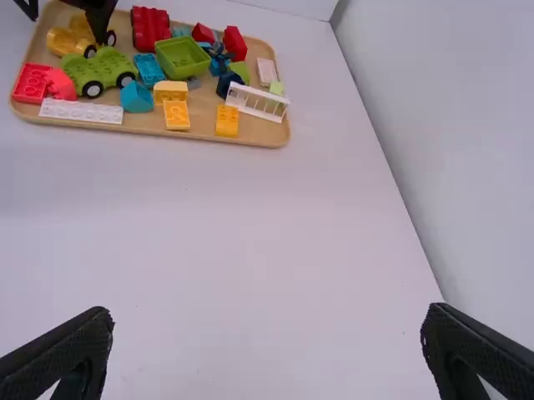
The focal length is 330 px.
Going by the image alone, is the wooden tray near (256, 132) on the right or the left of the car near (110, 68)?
right
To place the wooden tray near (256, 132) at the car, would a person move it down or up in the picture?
up
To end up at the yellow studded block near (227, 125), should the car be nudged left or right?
right
